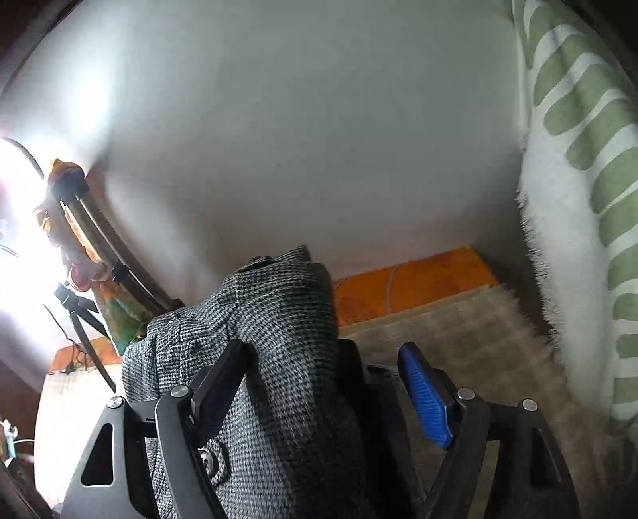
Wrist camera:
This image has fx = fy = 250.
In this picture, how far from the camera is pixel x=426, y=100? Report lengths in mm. 174 mm
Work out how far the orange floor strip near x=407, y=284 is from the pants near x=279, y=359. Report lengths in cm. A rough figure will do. 27 cm
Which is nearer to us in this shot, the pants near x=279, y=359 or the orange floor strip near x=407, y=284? the pants
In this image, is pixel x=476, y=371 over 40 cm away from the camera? no
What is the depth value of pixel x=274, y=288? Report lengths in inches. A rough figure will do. 4 in
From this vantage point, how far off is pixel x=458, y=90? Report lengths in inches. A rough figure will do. 6 in
